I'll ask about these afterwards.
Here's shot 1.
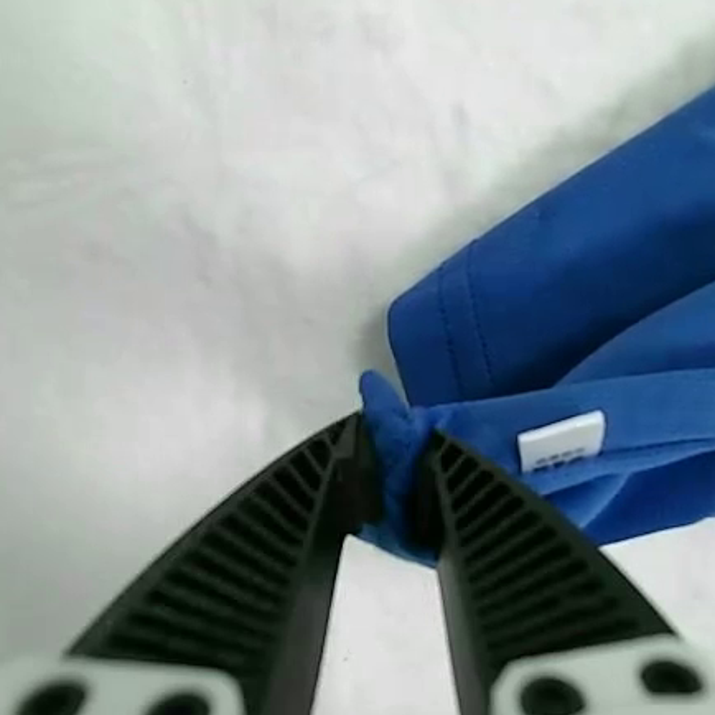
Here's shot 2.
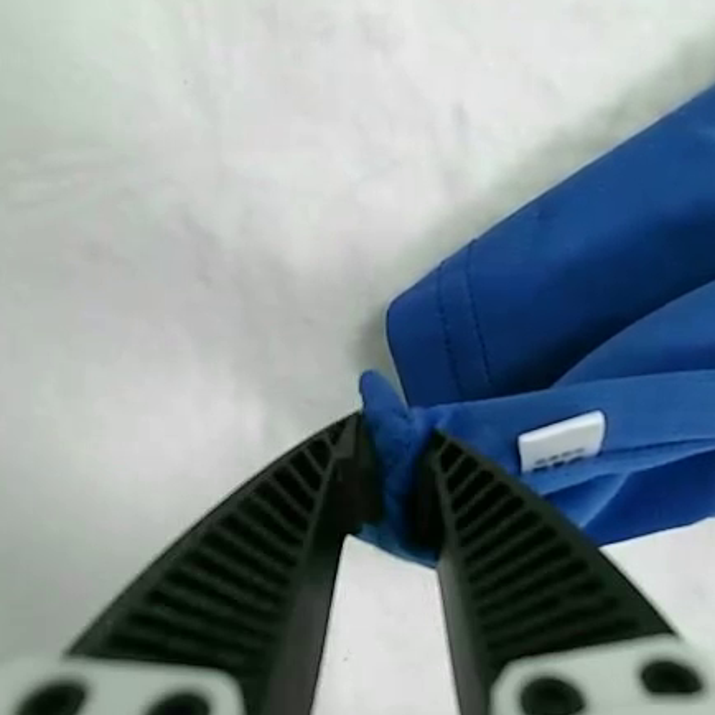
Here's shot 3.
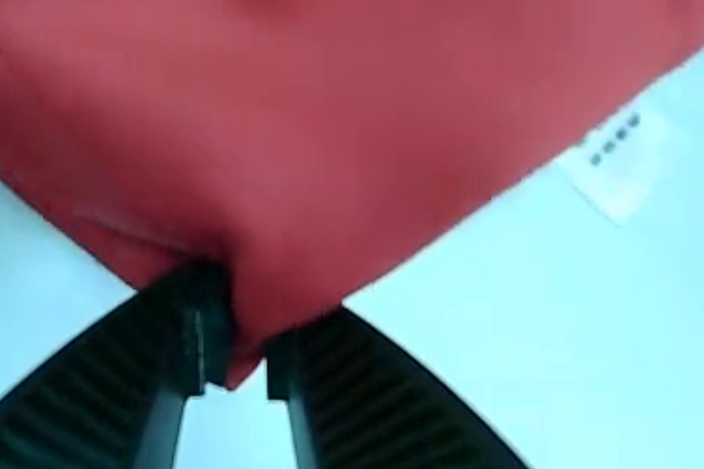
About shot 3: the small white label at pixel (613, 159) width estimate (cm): 2
